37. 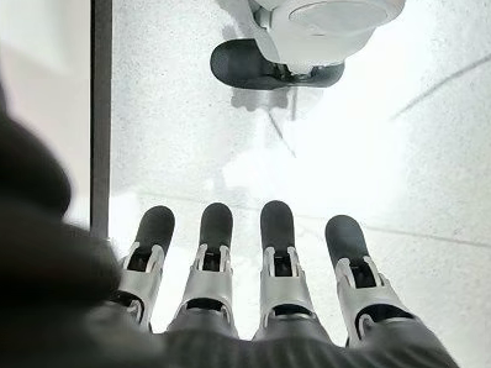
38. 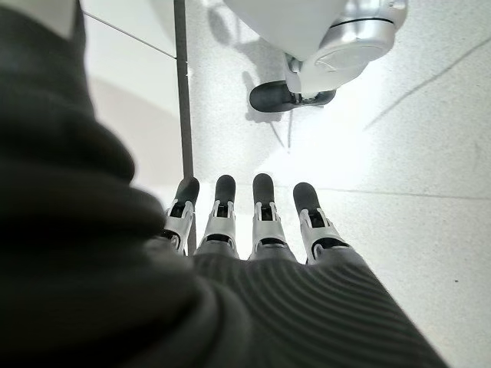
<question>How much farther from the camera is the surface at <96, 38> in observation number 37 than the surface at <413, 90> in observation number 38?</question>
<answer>8.2 cm</answer>
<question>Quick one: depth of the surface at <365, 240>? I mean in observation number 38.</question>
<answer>49.6 cm</answer>
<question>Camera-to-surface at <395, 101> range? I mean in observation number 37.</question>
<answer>49.7 cm</answer>
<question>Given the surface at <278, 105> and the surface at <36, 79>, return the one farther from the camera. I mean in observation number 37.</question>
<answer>the surface at <278, 105></answer>
